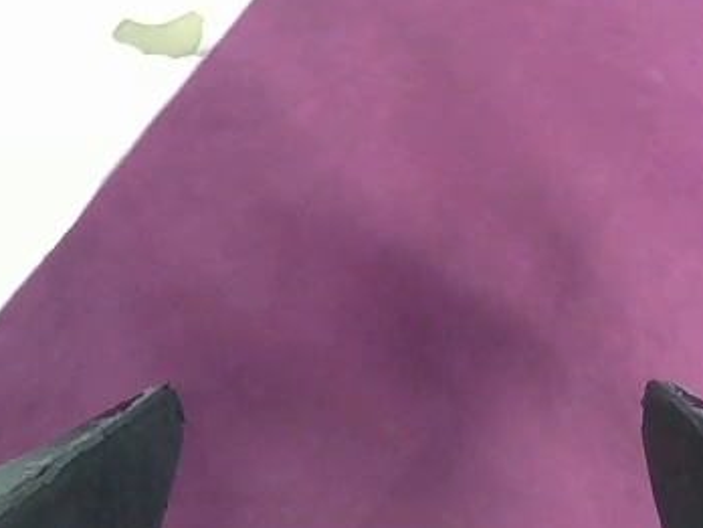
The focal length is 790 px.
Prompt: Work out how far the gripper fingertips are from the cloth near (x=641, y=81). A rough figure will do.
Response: Estimated at 9 centimeters.

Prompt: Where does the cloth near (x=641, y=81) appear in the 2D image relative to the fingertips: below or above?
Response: The cloth near (x=641, y=81) appears above the fingertips in the 2D image.

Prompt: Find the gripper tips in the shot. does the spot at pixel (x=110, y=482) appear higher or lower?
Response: In the shot, the spot at pixel (x=110, y=482) appears lower than the gripper tips.

